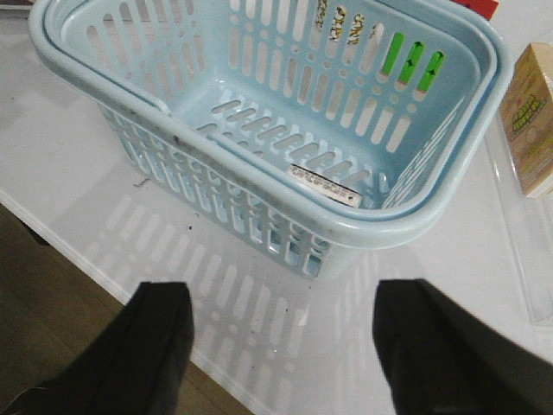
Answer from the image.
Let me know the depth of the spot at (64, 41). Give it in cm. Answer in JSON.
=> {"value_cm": 30.8}
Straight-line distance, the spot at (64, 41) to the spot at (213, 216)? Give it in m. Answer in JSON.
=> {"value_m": 0.191}
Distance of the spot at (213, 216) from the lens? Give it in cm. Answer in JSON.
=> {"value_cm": 41.2}
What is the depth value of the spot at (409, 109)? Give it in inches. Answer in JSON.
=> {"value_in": 15.9}
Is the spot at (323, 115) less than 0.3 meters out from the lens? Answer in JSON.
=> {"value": false}
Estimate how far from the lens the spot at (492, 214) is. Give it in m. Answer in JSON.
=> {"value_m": 0.463}
